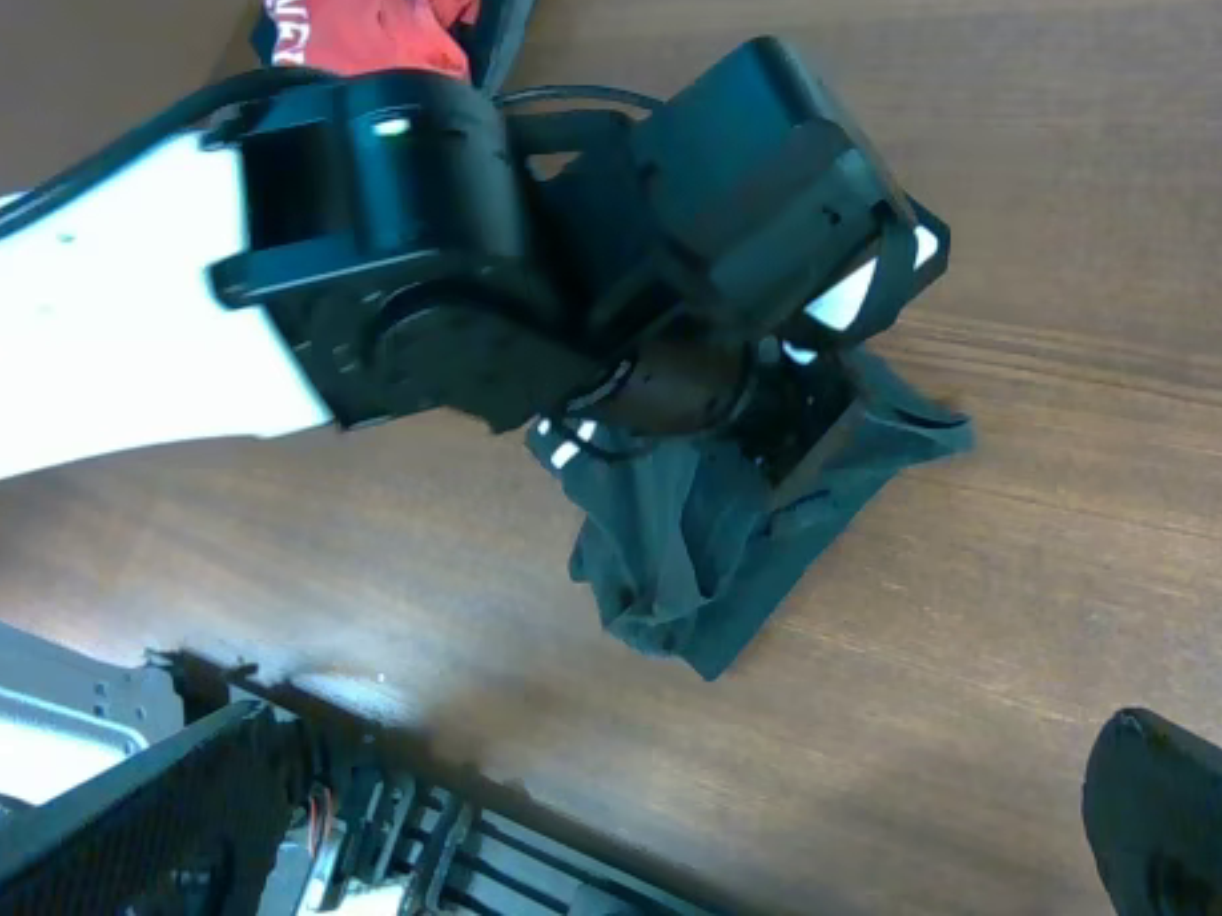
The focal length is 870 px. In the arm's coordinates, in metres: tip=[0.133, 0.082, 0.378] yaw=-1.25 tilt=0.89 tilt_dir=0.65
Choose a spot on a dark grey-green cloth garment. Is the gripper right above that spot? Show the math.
Dark grey-green cloth garment: at (690, 557)
Going straight down, the gripper lands at: (982, 789)
Gap right in the image: about -0.143 m
Gap up in the image: about 0.122 m
Image right, in the arm's axes = (cos(yaw), sin(yaw)) = (cos(-1.25), sin(-1.25)) = (0.315, -0.949)
Image up, in the arm's axes = (-sin(yaw), cos(yaw)) = (0.949, 0.315)
Move = gap right * image right + gap up * image up = -0.143 * (0.315, -0.949) + 0.122 * (0.949, 0.315) = (0.071, 0.174) m
Target = tip + move = (0.133, 0.082) + (0.071, 0.174) = (0.204, 0.256) m
Distance to move = sqrt(0.071^2 + 0.174^2) = 0.188 m
Lined up (within 0.02 m)? 0.188 >= 0.02, so no
